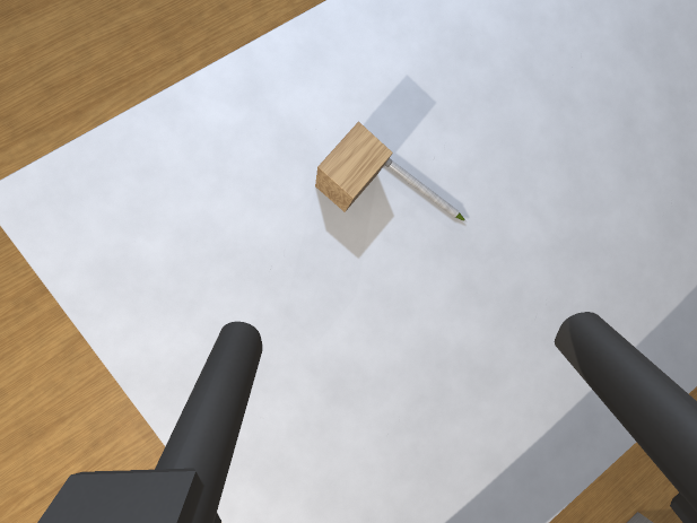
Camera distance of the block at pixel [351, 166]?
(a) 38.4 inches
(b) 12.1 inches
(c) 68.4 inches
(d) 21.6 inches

b

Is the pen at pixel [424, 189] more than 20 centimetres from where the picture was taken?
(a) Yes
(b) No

a

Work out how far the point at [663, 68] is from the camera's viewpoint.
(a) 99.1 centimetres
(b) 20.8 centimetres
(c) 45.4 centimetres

c

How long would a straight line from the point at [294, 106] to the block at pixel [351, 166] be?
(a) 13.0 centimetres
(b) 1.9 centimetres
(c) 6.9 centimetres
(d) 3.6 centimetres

a

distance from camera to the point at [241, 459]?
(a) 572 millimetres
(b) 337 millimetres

b

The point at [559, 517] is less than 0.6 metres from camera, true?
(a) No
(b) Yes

a

